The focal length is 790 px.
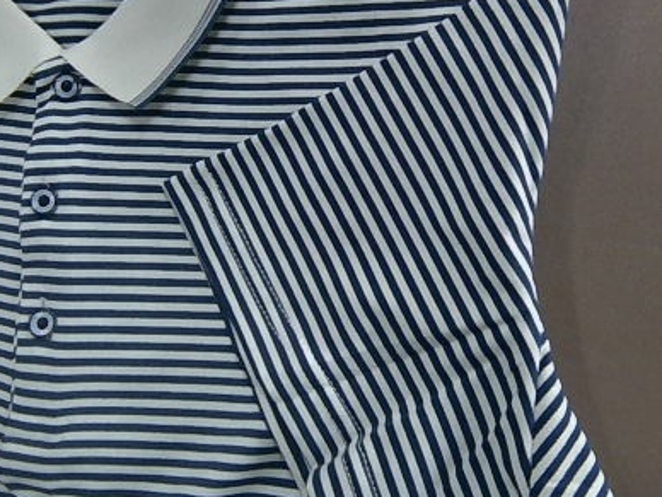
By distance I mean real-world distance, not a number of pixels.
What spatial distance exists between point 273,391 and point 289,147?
9.3 centimetres

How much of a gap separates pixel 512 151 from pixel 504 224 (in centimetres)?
2.7

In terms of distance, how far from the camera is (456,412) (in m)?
0.279

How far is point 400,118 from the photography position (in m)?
0.299

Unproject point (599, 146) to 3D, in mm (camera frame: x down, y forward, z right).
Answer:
(-38, 285, 99)

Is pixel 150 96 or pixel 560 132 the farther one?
pixel 150 96

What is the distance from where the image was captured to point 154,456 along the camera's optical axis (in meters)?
0.309

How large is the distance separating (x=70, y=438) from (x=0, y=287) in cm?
6.9

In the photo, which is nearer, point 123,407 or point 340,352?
point 340,352

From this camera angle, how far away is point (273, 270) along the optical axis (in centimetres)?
30.6

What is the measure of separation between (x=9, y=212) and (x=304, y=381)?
0.146 m

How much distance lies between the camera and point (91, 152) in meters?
0.327

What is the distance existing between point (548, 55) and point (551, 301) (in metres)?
0.089

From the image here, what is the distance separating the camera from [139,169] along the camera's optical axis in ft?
1.066

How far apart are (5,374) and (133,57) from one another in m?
0.139

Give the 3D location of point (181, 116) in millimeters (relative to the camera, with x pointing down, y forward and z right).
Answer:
(-54, 323, -61)

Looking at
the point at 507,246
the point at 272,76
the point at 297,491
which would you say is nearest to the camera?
the point at 507,246

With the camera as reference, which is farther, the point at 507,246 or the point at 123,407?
the point at 123,407

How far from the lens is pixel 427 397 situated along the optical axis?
0.935 feet

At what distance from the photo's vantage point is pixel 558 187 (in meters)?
0.288

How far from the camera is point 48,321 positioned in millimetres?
324

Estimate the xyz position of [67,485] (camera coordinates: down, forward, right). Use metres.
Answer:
(0.091, 0.315, -0.101)

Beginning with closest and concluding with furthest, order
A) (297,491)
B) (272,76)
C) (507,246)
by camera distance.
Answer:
(507,246) < (297,491) < (272,76)
